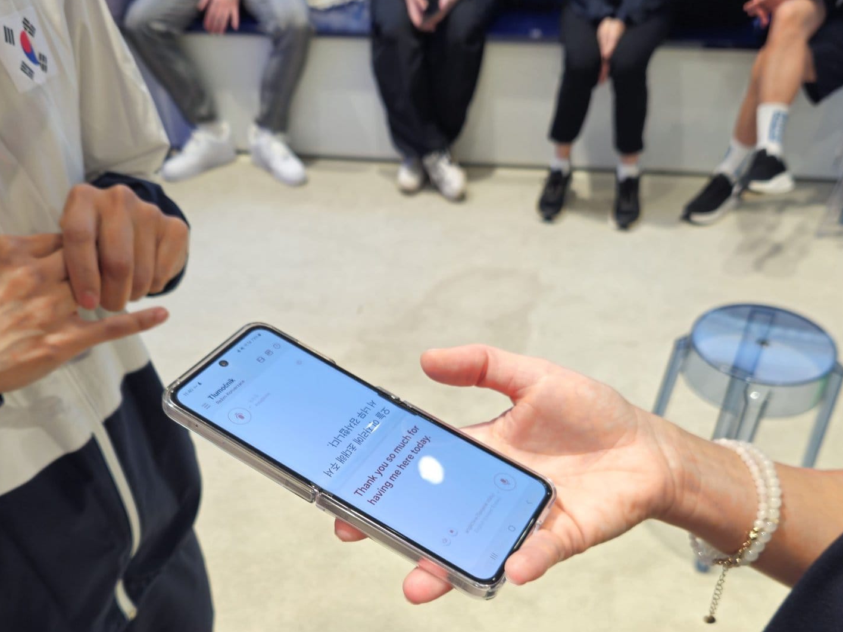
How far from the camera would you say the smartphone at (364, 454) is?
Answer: 38.4cm
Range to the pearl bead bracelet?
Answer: 38.2cm
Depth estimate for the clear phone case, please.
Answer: 36.6cm
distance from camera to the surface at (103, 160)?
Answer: 43.9cm
